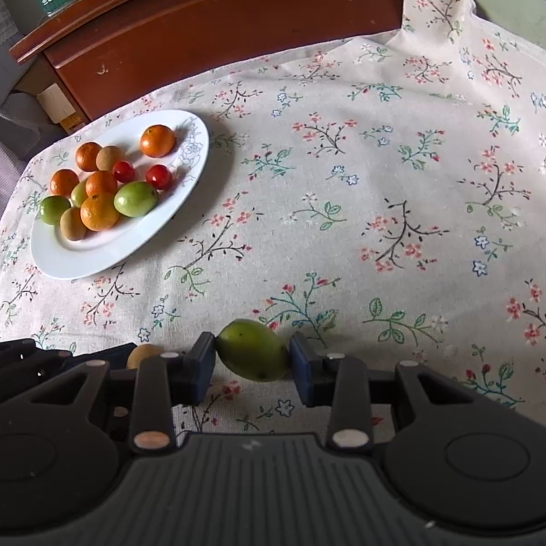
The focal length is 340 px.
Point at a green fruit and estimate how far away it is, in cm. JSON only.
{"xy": [248, 348], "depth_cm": 13.7}
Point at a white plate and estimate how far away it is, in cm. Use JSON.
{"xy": [60, 258], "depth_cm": 26.5}
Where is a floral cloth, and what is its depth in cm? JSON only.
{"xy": [407, 193], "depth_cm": 20.5}
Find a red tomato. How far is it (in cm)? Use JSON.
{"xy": [158, 176], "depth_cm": 25.5}
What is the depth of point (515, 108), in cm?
19.0
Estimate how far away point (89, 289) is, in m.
0.247
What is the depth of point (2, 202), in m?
0.541
